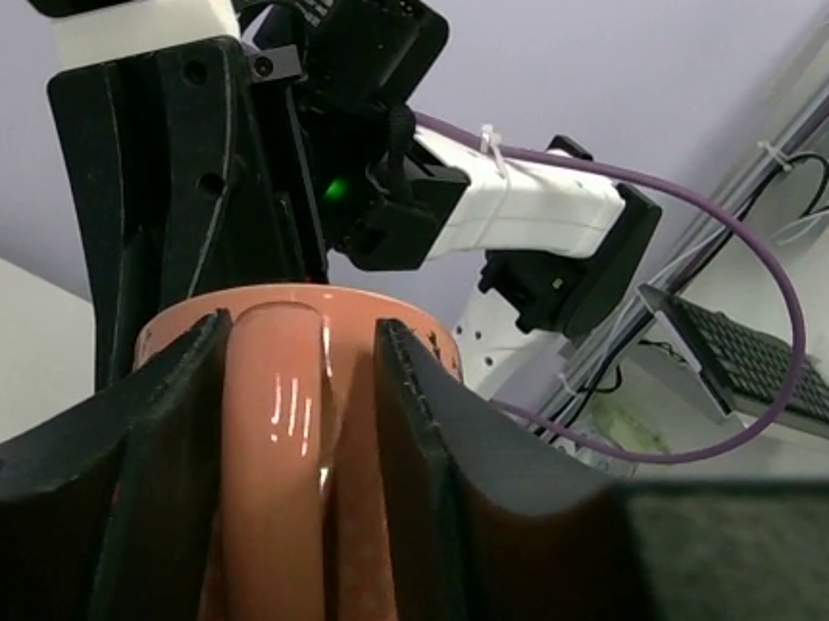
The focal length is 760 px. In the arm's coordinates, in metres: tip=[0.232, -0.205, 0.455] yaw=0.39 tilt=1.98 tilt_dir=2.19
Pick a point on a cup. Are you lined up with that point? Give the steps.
Cup: pixel (297, 600)
Going straight down, the gripper lands: below the image
Gap right in the image: about 0.008 m
Gap up in the image: about -0.051 m (measured parallel to the ground, though from here the point appears above the landing spot)
Image right, in the arm's axes = (cos(yaw), sin(yaw)) = (cos(0.39), sin(0.39)) = (0.925, 0.380)
Image up, in the arm's axes = (-sin(yaw), cos(yaw)) = (-0.380, 0.925)
Move = gap right * image right + gap up * image up = 0.008 * (0.925, 0.380) + (-0.051) * (-0.380, 0.925) = (0.027, -0.044) m
New position = tip + move = (0.232, -0.205) + (0.027, -0.044) = (0.259, -0.249) m
Length of the move = sqrt(0.027^2 + (-0.044)^2) = 0.052 m
Lined up (within 0.02 m)? 0.052 >= 0.02, so no
